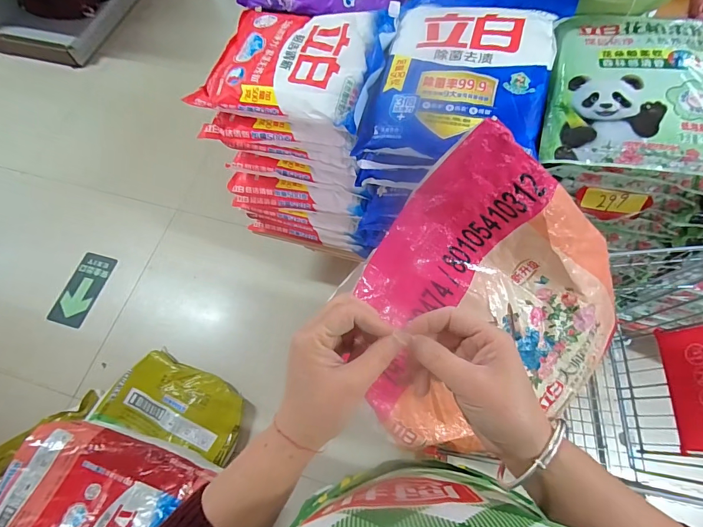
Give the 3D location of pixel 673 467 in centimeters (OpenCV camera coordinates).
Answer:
(63.0, 39.9, 71.2)

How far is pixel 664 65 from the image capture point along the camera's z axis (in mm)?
676

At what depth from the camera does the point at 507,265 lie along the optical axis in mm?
521

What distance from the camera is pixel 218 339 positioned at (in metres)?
1.400

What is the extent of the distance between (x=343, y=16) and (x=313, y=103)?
260 millimetres

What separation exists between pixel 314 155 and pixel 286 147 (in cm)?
6.9

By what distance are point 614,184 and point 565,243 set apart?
1.234 ft

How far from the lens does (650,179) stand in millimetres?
689

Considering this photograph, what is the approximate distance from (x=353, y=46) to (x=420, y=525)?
87.6cm

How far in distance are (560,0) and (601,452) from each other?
37.69 inches

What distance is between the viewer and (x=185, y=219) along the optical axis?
60.98 inches

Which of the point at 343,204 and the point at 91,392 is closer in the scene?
the point at 343,204

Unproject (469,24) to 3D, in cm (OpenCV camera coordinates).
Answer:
(23.5, -47.3, 74.9)

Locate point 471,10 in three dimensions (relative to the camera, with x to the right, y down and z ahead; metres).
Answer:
(0.246, -0.515, 0.773)

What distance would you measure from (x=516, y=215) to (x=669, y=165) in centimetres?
39.4

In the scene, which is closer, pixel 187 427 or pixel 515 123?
pixel 515 123

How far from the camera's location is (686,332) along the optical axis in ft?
2.368

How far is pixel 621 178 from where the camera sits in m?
0.711

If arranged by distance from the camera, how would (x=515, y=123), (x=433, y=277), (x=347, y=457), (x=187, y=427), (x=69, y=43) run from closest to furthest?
1. (x=433, y=277)
2. (x=515, y=123)
3. (x=347, y=457)
4. (x=187, y=427)
5. (x=69, y=43)

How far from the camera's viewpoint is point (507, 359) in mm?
268

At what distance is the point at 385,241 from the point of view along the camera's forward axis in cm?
49.9

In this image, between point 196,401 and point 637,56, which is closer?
point 637,56

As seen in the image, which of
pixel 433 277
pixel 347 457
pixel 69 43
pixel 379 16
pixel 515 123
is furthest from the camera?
pixel 69 43
